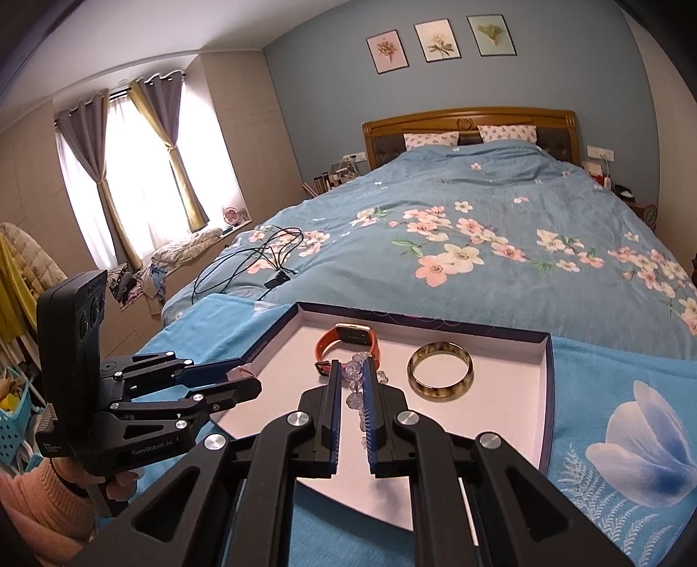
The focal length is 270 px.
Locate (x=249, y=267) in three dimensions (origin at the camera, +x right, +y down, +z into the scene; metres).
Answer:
(-0.330, -0.115, 0.833)

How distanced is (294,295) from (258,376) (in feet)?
0.918

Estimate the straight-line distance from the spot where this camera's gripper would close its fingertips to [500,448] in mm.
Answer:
83

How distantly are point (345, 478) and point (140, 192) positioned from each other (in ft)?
8.532

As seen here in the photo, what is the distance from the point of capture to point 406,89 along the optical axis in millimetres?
1635

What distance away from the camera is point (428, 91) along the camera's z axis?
1565 millimetres

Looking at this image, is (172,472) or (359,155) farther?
(359,155)

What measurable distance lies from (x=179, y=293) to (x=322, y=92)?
2262mm

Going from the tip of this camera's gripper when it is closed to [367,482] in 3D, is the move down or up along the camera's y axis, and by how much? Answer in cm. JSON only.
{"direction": "down", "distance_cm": 9.7}

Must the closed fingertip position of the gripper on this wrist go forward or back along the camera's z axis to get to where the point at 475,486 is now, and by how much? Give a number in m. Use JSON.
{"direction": "back", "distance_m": 0.075}

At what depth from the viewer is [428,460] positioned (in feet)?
0.186

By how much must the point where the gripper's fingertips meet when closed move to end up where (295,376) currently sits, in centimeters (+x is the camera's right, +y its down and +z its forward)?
(-5.9, 4.3, 14.7)

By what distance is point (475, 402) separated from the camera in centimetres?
19.7

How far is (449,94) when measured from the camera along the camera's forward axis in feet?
4.923

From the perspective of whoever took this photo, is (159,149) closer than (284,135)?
Yes

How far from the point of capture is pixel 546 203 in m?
0.736

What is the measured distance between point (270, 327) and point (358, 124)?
2398 mm

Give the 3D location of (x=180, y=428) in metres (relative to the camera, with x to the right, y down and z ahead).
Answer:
(-0.089, 0.067, 0.108)

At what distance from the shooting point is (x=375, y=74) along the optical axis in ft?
5.415

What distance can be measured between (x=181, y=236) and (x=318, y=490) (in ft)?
8.612

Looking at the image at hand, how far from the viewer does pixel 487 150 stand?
1.364m

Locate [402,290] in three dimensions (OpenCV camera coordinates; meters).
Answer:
(0.094, -0.020, 0.469)

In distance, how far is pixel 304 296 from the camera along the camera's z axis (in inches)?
21.23

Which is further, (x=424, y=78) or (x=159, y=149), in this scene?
(x=159, y=149)

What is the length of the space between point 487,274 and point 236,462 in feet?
1.586

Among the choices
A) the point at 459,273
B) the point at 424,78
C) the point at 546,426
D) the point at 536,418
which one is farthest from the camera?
the point at 424,78

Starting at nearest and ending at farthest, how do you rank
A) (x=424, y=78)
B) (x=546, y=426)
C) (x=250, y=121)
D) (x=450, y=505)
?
(x=450, y=505) < (x=546, y=426) < (x=424, y=78) < (x=250, y=121)
